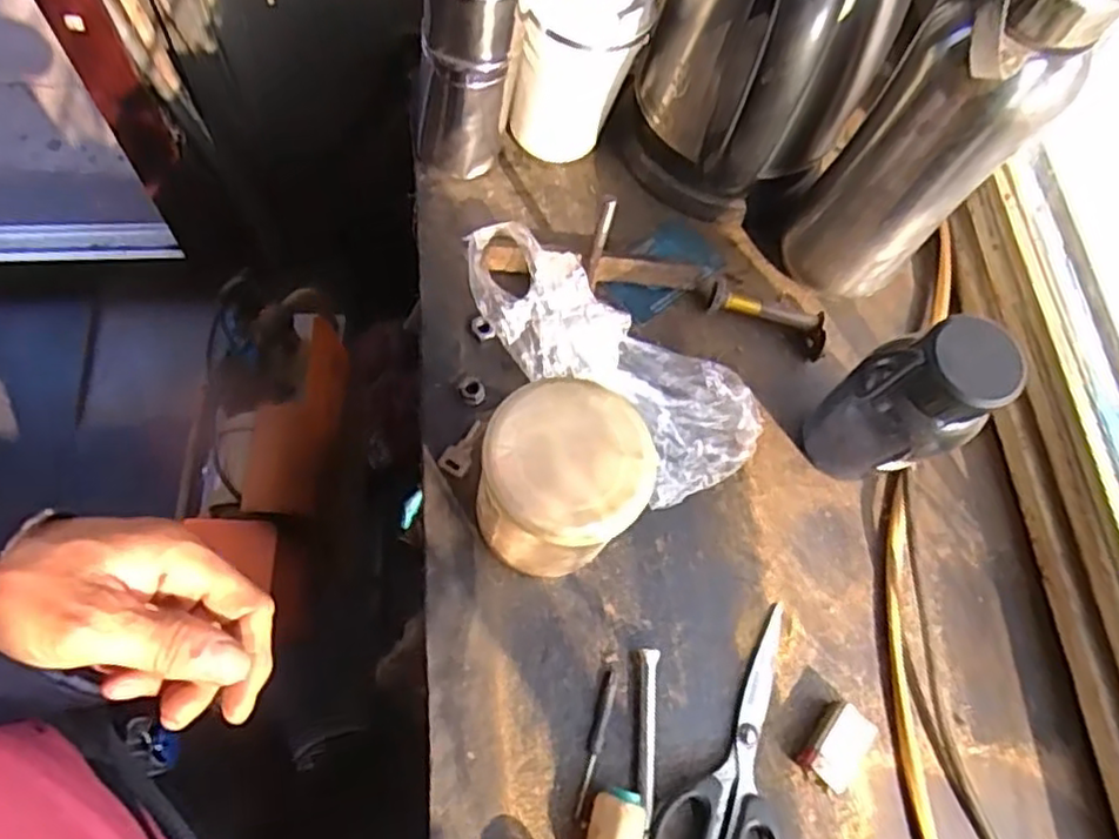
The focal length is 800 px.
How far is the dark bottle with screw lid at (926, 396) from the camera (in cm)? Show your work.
Endpoints: (801, 447), (1021, 353)
Real size ~ 14.0 cm
Size in the image = sqrt((1021 - 801)**2 + (447 - 353)**2) = 239 px
Depth = focal length * real size / size in the image = 800 * 14.0 / 239 = 46.9 cm
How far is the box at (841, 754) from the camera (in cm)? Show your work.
Endpoints: (860, 711), (817, 783)
Real size ~ 4.8 cm
Size in the image = sqrt((860 - 817)**2 + (783 - 711)**2) = 84 px
Depth = focal length * real size / size in the image = 800 * 4.8 / 84 = 45.7 cm
